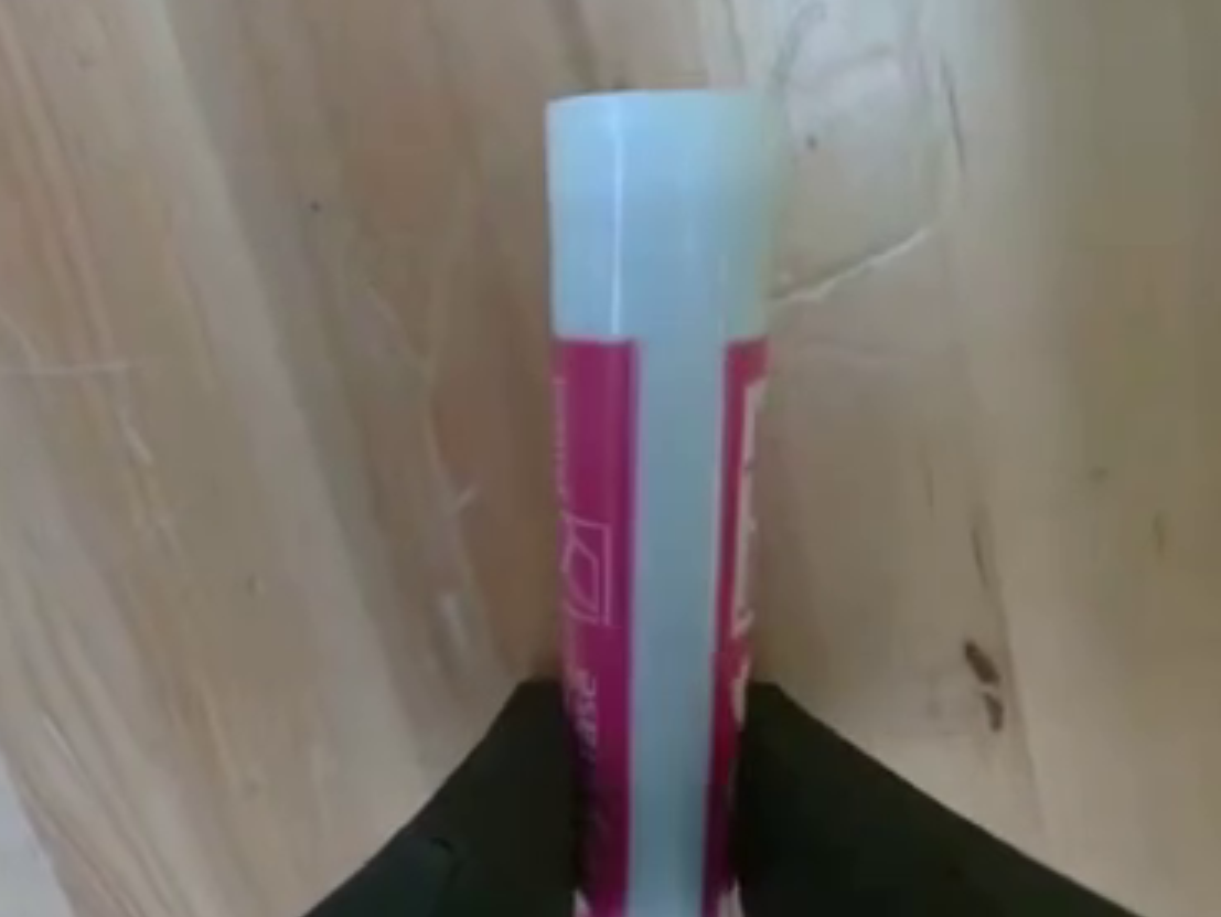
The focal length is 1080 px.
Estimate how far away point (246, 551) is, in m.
0.095
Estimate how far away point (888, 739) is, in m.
0.098
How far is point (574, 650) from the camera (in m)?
0.089
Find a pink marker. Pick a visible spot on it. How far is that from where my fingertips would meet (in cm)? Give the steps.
Where the fingertips would meet: at (650, 722), depth ≈ 10.9 cm
Pink marker: at (663, 157), depth ≈ 7.5 cm
Ahead = object depth - fingertip depth = 7.5 - 10.9 = -3.4 cm
Right of the fingertips ≈ -0.2 cm
Down from the fingertips ≈ -4.5 cm
Total distance = √(ahead² + right² + down²) = √((-3.4)² + (-0.2)² + (-4.5)²) = 5.6 cm
